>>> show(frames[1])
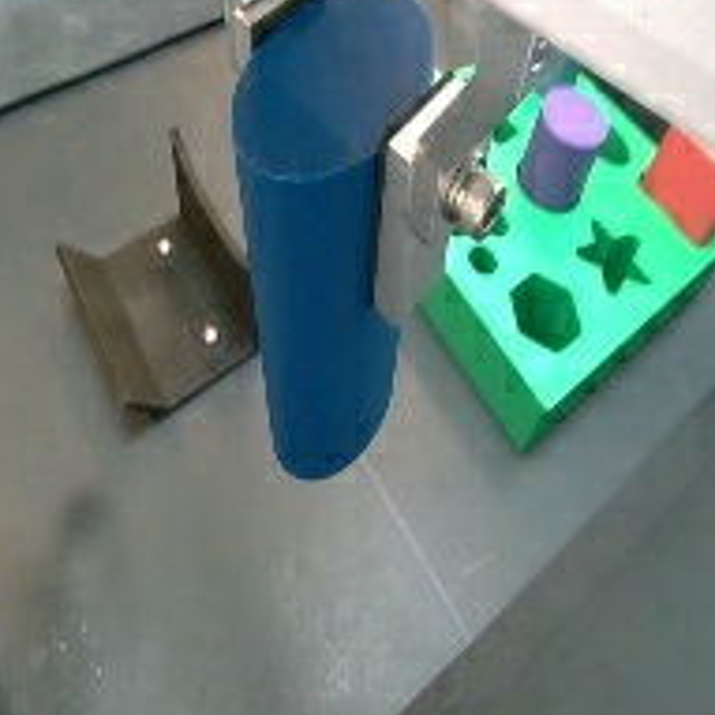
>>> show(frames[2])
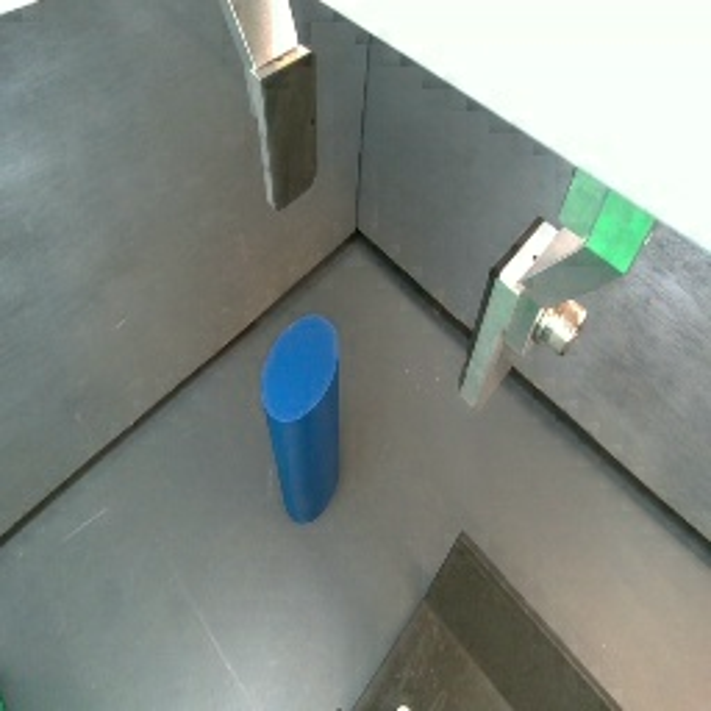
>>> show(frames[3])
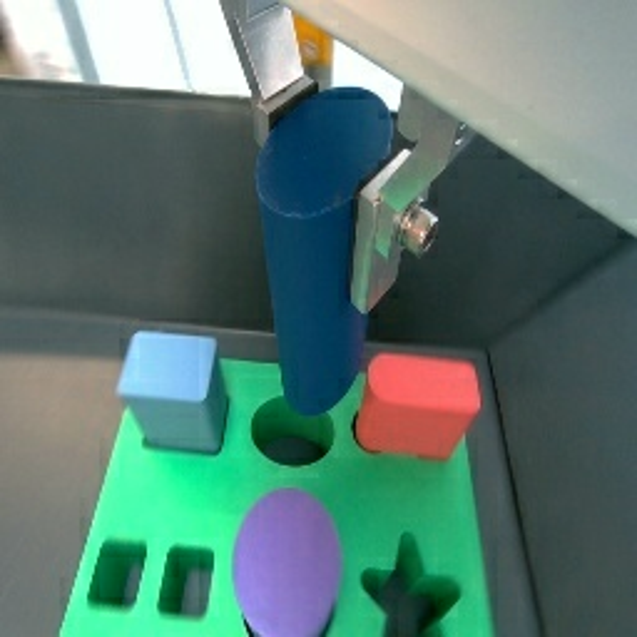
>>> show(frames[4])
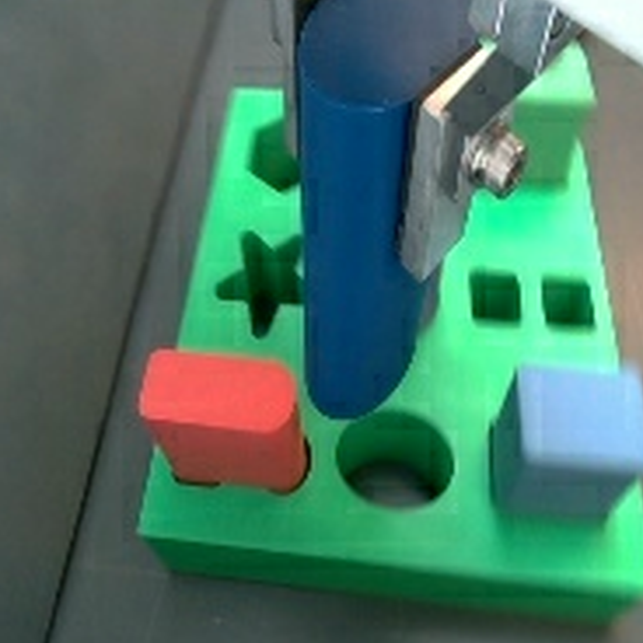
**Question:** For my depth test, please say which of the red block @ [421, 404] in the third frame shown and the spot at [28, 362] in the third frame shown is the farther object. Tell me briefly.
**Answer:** The spot at [28, 362] in the third frame shown is deeper.

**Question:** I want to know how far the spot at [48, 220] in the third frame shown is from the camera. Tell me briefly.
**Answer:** Its depth is about 306 mm.

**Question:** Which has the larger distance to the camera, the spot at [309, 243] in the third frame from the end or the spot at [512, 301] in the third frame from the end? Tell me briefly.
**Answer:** The farther one is the spot at [309, 243] in the third frame from the end.

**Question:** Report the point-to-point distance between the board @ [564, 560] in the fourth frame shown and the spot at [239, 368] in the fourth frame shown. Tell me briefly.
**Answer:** My estimate is 154 mm.

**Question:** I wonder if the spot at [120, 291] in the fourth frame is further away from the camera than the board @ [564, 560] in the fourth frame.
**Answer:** yes

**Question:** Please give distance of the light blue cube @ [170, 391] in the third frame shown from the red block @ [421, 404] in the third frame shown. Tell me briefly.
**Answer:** ~138 mm

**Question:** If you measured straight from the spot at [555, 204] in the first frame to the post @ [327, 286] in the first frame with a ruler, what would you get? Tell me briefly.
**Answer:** Best guess: 378 mm.

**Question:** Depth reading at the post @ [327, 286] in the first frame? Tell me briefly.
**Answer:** Roughly 126 mm.

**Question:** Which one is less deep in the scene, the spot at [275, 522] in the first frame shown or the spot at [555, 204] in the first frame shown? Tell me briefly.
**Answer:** The spot at [275, 522] in the first frame shown is closest.

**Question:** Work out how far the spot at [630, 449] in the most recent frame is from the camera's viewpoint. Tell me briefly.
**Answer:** Depth: 204 mm.

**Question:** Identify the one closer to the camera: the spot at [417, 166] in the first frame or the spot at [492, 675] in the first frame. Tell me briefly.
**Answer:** The spot at [417, 166] in the first frame is closest.

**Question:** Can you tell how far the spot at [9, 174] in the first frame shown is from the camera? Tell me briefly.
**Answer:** Depth: 480 mm.

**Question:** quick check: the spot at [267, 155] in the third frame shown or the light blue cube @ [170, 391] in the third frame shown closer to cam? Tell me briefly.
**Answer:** The spot at [267, 155] in the third frame shown, it seems.

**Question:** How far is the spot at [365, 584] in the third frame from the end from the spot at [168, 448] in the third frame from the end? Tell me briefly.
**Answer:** Looks like 159 mm.

